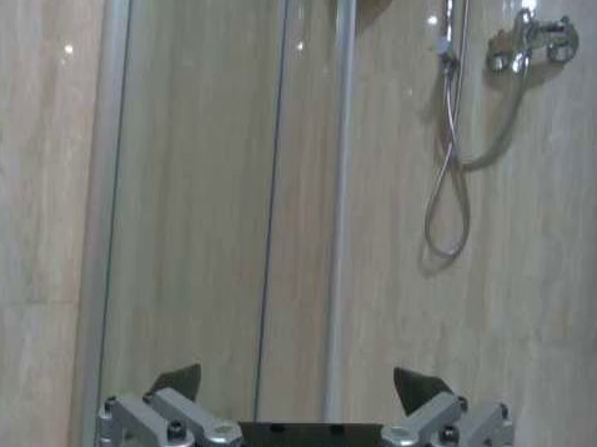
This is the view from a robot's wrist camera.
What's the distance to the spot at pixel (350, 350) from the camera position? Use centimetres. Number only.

125

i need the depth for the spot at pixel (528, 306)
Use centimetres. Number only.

103

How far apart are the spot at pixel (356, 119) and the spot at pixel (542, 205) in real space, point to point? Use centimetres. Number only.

55

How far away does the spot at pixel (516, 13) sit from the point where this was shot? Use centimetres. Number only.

114

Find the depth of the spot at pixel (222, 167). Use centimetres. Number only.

55

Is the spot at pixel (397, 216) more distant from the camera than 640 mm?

Yes

